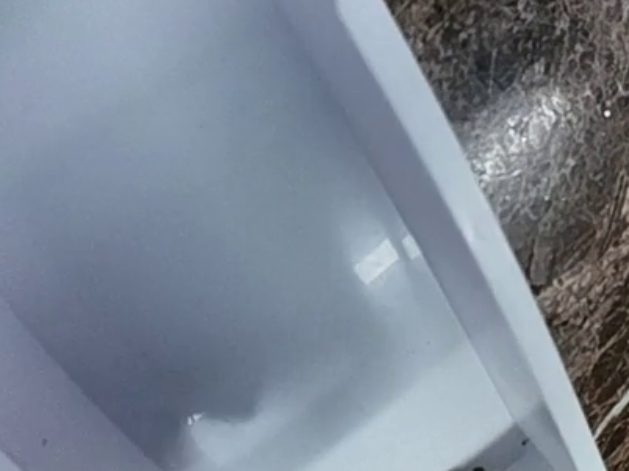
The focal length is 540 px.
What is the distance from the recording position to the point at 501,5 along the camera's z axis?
102 mm

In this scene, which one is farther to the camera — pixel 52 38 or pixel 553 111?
pixel 553 111

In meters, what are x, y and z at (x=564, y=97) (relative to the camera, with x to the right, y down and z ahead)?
(0.056, -0.031, 0.110)

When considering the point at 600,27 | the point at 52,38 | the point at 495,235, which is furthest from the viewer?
the point at 600,27

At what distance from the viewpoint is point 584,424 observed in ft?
0.272

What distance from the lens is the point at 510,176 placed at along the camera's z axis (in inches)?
4.45

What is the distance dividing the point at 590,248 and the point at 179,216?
0.322 ft

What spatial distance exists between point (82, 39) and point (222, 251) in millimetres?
48

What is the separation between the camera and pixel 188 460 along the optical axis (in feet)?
0.378

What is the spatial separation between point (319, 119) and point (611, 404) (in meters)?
0.124

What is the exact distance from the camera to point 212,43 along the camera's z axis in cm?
9.1

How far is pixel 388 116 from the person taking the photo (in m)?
0.066

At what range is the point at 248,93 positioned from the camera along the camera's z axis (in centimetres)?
9.5

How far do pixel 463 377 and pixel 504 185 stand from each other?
0.046m

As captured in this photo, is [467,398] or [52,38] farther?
[467,398]

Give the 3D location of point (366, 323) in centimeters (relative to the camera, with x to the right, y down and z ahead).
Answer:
(1.1, 1.9, 11.3)

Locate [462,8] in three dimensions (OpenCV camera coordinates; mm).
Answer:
(30, -47, 100)

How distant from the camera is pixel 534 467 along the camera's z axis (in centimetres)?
12.5

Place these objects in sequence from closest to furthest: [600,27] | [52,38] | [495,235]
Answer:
[495,235] → [52,38] → [600,27]

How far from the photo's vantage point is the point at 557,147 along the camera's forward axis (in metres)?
0.113

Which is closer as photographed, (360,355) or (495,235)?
(495,235)
